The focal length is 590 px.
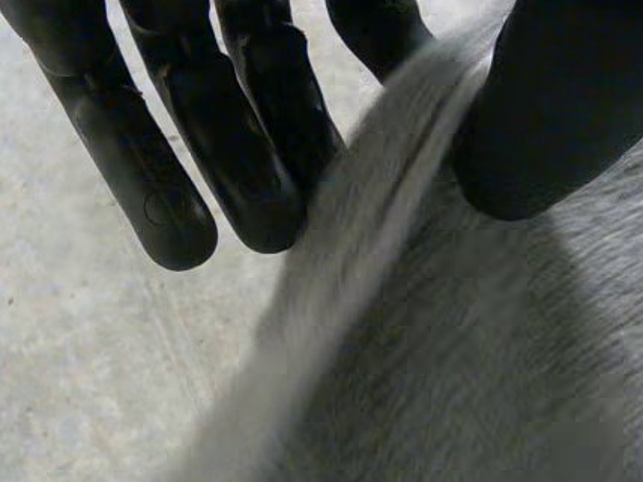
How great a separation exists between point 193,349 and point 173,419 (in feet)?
0.254

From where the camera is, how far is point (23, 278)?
1.943ft

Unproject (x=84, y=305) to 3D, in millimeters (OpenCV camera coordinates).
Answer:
(-244, 67, 611)

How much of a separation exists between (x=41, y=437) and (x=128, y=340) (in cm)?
12.4

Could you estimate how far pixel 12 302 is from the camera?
586 millimetres

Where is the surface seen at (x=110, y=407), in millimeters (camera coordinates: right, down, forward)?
(-218, 173, 609)

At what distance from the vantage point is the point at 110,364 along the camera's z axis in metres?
0.614

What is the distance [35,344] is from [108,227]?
138 millimetres

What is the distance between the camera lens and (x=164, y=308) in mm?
643

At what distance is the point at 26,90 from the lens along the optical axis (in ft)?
2.018

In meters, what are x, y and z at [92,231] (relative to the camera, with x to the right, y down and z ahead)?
(-0.240, -0.009, 0.623)

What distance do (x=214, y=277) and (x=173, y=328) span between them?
2.82 inches

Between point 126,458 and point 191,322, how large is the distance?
0.509ft

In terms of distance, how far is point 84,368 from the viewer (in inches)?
23.79

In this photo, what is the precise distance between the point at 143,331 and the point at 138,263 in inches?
2.86

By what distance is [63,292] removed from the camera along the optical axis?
605 millimetres

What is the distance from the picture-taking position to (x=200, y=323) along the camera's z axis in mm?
656

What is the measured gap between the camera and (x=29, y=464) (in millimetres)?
574
